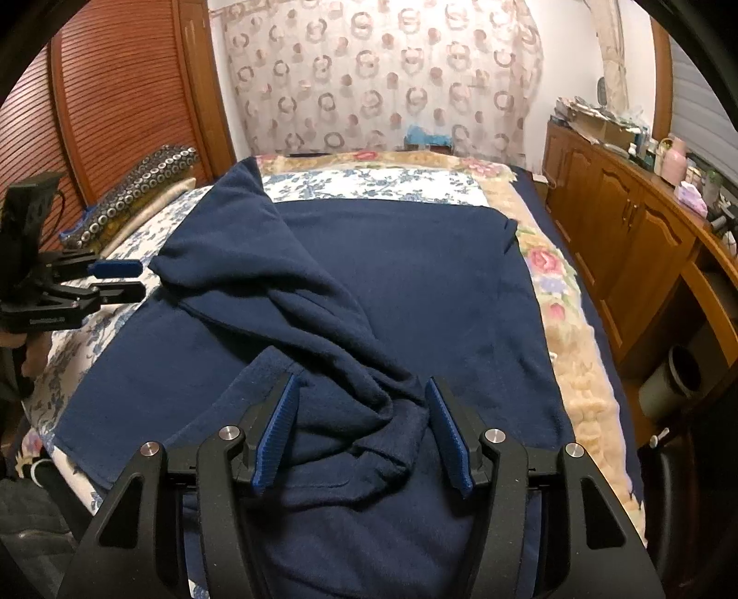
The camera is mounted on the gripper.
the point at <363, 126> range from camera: 1.8 m.
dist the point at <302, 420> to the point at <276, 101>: 2.4 m.
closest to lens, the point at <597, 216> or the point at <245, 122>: The point at <597, 216>.
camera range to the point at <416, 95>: 1.5 m.
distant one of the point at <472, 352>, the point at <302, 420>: The point at <472, 352>.
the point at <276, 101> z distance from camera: 1.7 m.
